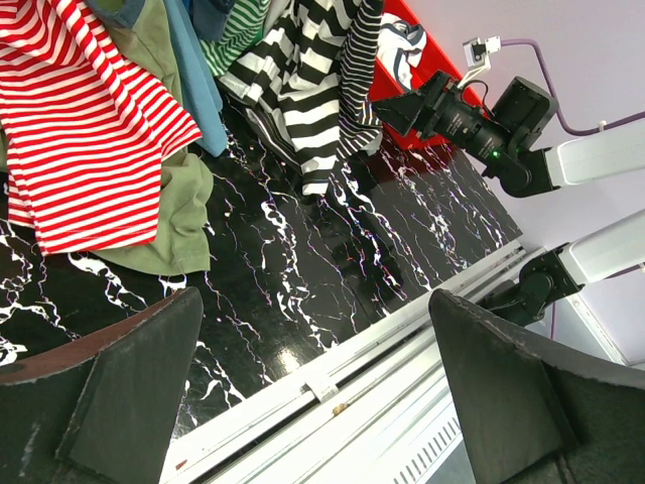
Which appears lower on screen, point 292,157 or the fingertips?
The fingertips
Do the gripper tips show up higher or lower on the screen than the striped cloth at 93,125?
Lower
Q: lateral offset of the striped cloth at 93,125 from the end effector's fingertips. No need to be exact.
20 centimetres left
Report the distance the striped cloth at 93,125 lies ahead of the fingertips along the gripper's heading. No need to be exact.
About 22 centimetres
